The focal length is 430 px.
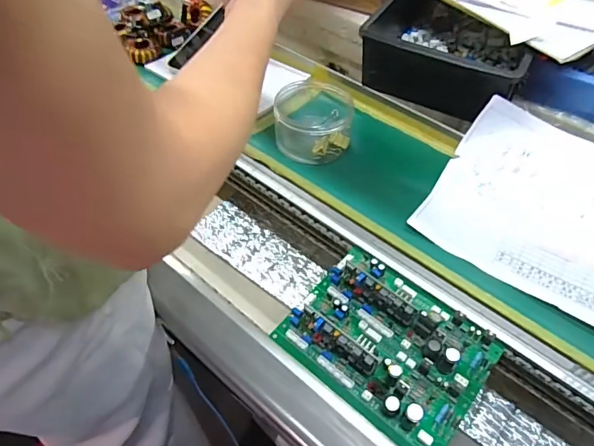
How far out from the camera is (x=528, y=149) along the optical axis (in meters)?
0.479

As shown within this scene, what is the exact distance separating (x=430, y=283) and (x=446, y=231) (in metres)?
0.073

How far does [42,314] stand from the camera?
0.292 metres

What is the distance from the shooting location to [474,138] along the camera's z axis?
19.44 inches

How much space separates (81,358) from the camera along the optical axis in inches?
14.34

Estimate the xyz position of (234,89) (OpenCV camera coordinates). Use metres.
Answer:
(-0.036, -0.080, 0.261)

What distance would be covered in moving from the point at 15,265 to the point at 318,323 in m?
0.222

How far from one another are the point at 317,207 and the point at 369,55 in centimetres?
21.3

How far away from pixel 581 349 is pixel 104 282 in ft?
1.350

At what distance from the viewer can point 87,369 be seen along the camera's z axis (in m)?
0.378

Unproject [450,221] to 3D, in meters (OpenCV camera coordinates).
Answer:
(0.174, -0.002, 0.467)

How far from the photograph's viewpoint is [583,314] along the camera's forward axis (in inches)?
15.11

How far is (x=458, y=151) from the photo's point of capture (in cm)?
50.0

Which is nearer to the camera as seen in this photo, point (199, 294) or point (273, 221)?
point (199, 294)

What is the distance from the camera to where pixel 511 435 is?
42.5 centimetres

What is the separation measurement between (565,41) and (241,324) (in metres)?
0.470

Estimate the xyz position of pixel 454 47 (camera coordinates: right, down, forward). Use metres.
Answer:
(0.228, -0.253, 0.598)

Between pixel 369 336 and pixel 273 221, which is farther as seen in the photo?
pixel 273 221

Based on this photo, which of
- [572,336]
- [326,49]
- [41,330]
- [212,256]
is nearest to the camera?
[41,330]

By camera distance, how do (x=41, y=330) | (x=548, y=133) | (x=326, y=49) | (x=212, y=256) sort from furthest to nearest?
(x=326, y=49) → (x=212, y=256) → (x=548, y=133) → (x=41, y=330)

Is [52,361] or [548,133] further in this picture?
[548,133]

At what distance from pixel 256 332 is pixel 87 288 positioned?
0.149 metres

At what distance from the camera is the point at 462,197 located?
1.568 ft
